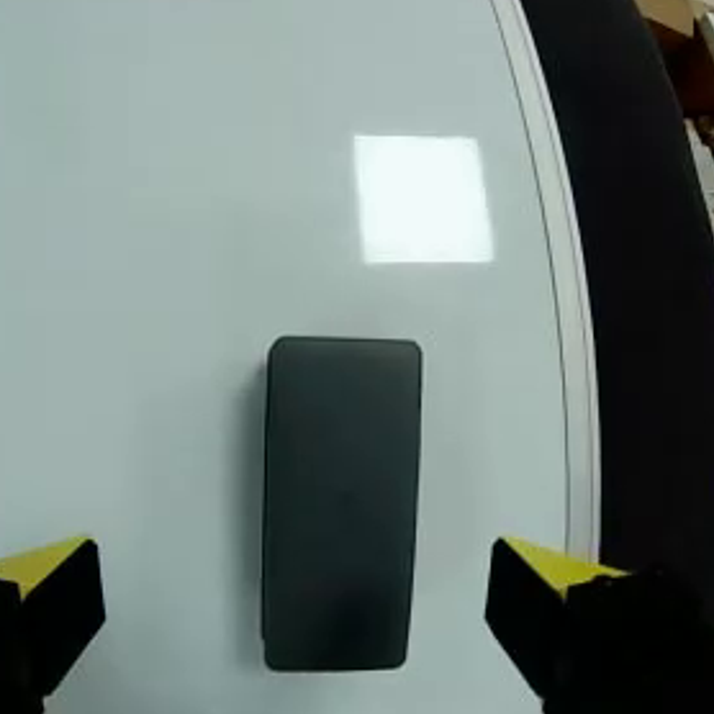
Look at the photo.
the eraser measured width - 5 centimeters
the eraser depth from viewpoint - 16 centimeters
